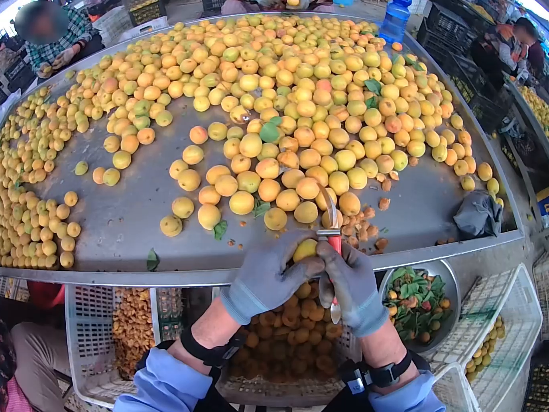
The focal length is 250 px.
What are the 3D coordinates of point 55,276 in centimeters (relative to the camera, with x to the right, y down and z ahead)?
(-49.5, 14.7, 37.2)

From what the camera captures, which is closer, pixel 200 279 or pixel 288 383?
pixel 200 279

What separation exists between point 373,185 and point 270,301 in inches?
14.32

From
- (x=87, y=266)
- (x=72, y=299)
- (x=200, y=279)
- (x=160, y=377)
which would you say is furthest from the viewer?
(x=72, y=299)

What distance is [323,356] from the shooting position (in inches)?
22.97

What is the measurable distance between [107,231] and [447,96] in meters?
1.103

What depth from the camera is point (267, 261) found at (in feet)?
0.973

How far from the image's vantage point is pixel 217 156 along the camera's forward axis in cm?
55.9

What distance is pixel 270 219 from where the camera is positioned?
44.4cm

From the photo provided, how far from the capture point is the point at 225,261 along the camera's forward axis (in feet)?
1.461

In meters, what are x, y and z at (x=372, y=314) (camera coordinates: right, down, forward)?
(0.126, 0.134, 0.269)

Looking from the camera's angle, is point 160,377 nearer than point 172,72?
Yes

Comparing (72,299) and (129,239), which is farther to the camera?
(72,299)

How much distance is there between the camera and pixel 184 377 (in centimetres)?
25.3

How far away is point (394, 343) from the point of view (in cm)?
26.3

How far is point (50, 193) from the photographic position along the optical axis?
1.645ft

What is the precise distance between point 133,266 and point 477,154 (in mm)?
1014

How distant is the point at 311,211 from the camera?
1.472 feet

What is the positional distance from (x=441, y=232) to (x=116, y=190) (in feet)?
2.542

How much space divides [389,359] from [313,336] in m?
0.378

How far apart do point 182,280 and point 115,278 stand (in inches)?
5.49

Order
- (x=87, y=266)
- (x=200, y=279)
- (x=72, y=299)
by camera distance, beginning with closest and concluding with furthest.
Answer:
(x=200, y=279) → (x=87, y=266) → (x=72, y=299)

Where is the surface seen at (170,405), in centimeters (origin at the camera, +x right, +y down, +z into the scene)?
(-13.7, 26.5, 22.5)
